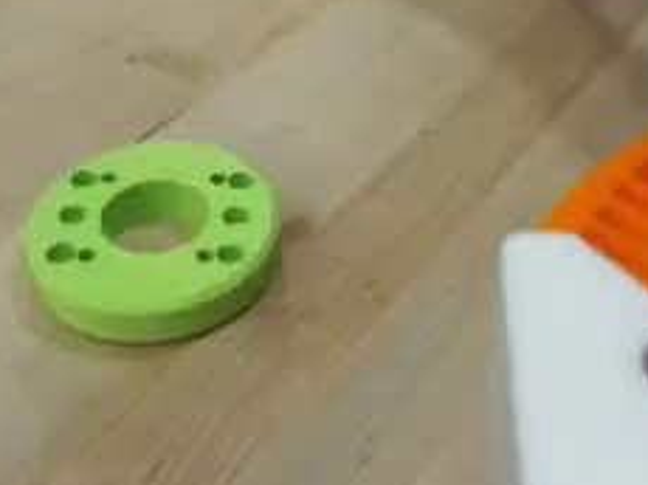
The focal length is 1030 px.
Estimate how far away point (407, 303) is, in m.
0.376
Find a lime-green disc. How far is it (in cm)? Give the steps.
Location: (133, 294)
Edge pixels: (23, 243), (277, 243)
Size in the image = 277 - 23 = 254 px
Real size ≈ 8.7 cm
Depth = focal length * real size / size in the image = 1030 * 8.7 / 254 = 35.3 cm
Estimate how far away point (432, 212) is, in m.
0.415
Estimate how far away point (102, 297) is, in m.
0.342
